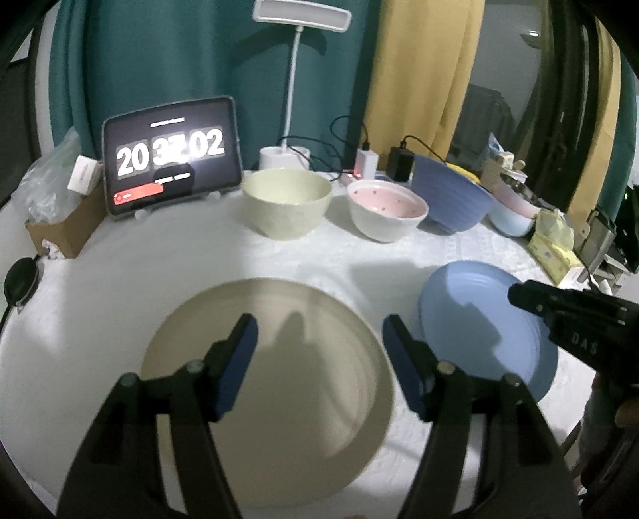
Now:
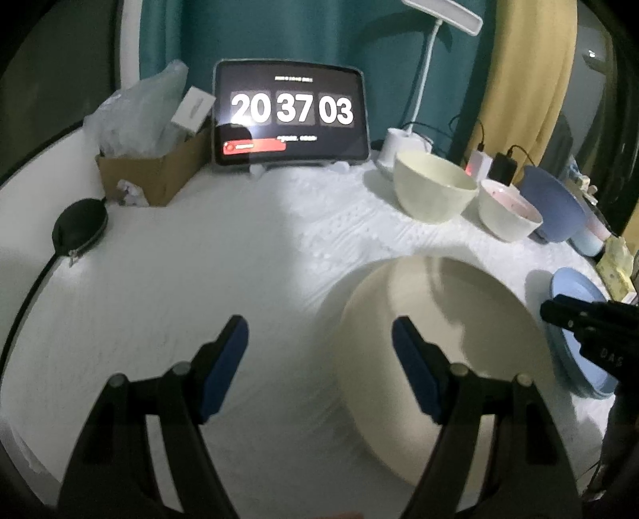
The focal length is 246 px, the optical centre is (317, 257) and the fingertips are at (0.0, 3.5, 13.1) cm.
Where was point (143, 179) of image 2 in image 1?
[56, 238]
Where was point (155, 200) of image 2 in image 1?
[67, 254]
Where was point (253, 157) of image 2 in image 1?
[139, 203]
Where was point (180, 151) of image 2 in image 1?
[79, 210]
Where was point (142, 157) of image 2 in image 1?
[52, 221]
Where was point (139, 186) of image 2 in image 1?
[55, 244]
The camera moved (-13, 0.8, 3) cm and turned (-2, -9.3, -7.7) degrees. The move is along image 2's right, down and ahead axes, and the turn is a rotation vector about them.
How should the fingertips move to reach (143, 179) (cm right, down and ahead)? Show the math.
Same point in image 1: (56, 238)
Lens distortion: too large to triangulate
Depth ≈ 22.2 cm
Right of the camera ≈ -20.4 cm
Down from the camera ≈ -9.1 cm
From the fingertips = (right, down, depth) − fingertips = (-20.4, -9.1, 22.2) − (0.0, 3.5, 13.1) = (-20.4, -12.6, 9.1) cm
Between the fingers? no
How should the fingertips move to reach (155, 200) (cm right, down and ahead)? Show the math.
Same point in image 1: (67, 254)
Lens distortion: too large to triangulate
Depth ≈ 24.4 cm
Right of the camera ≈ -19.6 cm
Down from the camera ≈ -6.9 cm
From the fingertips = (right, down, depth) − fingertips = (-19.6, -6.9, 24.4) − (0.0, 3.5, 13.1) = (-19.6, -10.4, 11.3) cm
Between the fingers? no
